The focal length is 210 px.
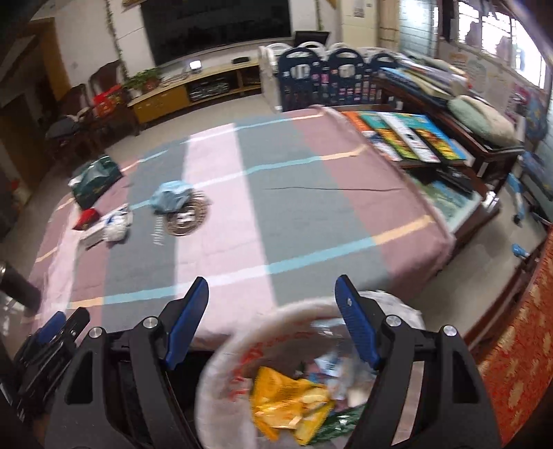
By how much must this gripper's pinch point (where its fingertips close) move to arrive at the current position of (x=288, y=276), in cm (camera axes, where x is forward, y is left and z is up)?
(13.3, -1.8, -2.9)

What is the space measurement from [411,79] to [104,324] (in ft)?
3.220

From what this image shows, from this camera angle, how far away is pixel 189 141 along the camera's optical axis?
1.703ft

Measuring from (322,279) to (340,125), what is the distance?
0.402 meters

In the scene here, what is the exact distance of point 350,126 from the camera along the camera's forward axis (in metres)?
0.460

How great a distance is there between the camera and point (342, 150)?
417 mm

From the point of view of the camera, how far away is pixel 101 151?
1799 millimetres

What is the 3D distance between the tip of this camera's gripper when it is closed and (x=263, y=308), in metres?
0.127

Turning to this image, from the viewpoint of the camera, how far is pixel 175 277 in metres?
0.274

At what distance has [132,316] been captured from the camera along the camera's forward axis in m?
0.237

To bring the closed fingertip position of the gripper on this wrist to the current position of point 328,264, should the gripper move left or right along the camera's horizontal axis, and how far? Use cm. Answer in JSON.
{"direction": "right", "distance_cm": 6.9}

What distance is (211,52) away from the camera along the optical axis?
1.800m

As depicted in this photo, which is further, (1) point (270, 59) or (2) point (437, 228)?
(1) point (270, 59)

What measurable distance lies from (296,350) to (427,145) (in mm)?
479

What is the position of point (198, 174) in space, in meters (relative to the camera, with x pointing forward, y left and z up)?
(0.416, 0.156, 0.103)

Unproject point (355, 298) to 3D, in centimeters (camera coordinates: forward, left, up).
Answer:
(9.0, -3.8, -3.5)

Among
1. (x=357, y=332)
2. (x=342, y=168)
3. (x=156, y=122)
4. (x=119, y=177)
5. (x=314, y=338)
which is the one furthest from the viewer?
(x=156, y=122)

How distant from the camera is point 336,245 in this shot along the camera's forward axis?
0.281 meters

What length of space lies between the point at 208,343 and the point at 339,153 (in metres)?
0.408

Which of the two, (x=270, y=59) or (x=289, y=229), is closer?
(x=289, y=229)

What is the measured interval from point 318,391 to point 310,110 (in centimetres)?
66.5

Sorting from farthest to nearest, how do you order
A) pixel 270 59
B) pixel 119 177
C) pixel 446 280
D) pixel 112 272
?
pixel 270 59, pixel 446 280, pixel 119 177, pixel 112 272

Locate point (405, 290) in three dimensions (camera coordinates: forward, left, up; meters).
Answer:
(0.272, -0.203, -0.102)

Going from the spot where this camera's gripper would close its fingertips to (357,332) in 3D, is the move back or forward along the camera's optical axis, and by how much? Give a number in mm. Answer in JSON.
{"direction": "back", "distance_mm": 48}

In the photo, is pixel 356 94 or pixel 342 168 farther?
pixel 356 94

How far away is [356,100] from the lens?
146.5cm

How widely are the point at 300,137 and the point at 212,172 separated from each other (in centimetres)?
21.6
